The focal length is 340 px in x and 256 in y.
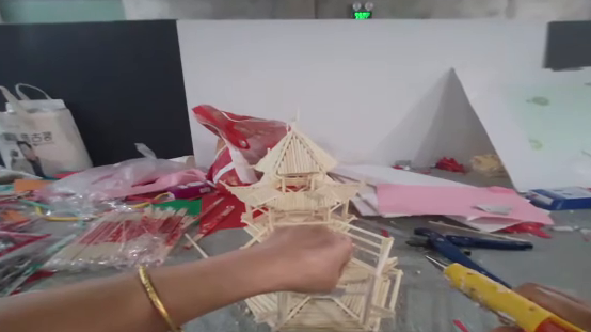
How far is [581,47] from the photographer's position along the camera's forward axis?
1.074m

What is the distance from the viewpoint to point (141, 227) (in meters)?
0.598

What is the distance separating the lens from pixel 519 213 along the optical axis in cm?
60.2

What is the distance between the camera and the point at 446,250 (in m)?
0.510

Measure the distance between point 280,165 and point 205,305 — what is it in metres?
0.353

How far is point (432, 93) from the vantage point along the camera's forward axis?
1080 mm

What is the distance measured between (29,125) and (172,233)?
2.430 ft

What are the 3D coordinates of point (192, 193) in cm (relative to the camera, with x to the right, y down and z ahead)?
(-26.2, 9.4, 84.8)

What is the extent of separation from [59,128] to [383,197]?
988 millimetres

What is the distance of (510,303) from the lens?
0.213m

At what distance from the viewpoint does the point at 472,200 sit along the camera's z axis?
2.203ft

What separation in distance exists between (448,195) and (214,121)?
0.565m

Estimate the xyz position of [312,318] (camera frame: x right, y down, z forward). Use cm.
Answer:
(1.9, 22.5, 35.7)

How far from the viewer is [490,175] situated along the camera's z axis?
979 mm

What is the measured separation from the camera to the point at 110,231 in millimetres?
583

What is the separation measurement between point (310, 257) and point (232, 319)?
0.215 m

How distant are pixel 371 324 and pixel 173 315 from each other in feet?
0.805

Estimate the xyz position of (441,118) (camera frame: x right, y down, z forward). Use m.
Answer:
(0.465, -0.198, 1.086)
